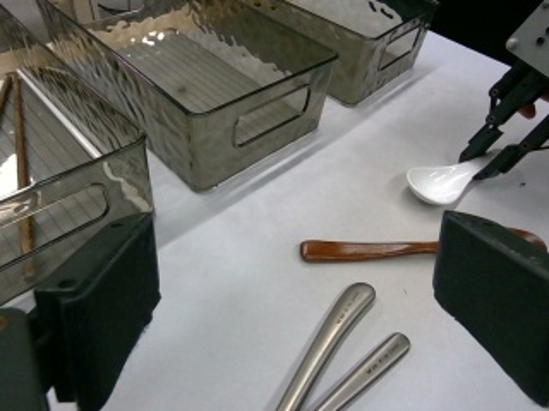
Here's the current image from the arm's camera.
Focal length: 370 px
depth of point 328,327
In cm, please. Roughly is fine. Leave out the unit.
23

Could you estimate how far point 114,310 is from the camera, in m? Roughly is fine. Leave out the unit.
0.07

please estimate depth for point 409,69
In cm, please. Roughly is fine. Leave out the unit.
47

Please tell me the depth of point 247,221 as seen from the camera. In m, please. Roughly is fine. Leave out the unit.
0.28

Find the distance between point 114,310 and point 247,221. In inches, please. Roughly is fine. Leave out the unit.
8

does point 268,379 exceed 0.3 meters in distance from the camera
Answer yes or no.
no

